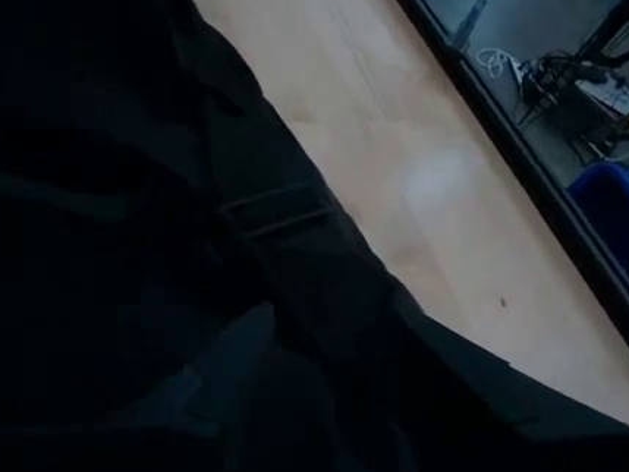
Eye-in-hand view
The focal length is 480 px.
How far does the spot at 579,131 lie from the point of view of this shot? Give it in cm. 233.5 centimetres
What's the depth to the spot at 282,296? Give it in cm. 23.7 centimetres
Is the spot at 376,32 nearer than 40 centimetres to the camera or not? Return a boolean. false
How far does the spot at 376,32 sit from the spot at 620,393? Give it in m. 0.397 metres
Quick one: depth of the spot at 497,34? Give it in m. 2.764 metres
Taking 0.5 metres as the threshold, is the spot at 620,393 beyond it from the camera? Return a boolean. false
